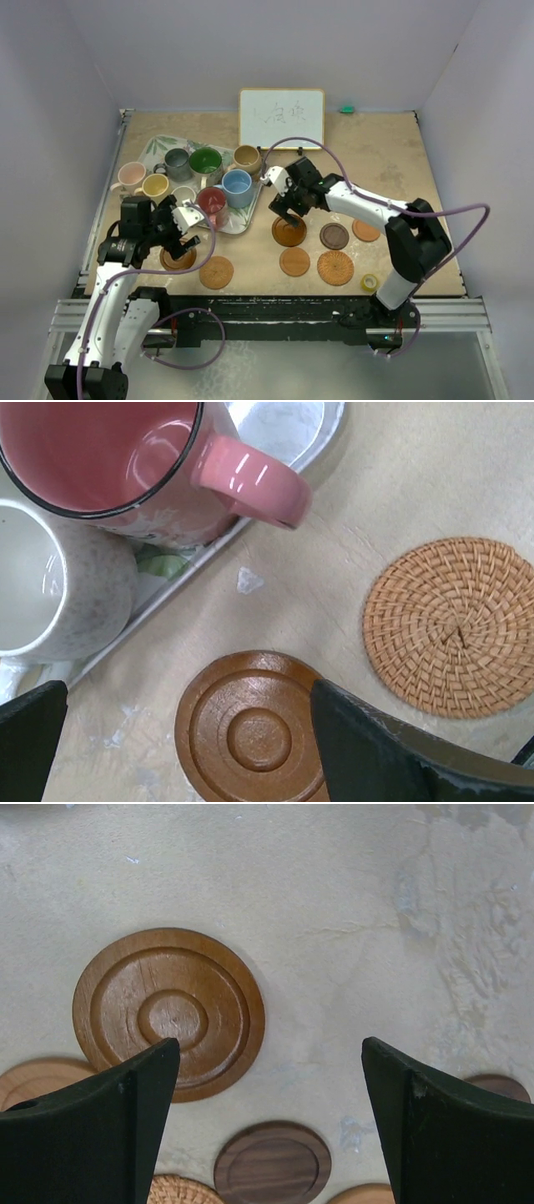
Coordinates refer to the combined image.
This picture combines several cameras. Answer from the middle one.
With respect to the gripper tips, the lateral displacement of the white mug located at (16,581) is 11.2 centimetres to the left.
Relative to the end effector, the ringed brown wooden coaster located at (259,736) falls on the right.
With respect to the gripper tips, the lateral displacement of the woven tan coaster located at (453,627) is 14.4 centimetres to the right.
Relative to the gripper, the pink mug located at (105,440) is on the left.
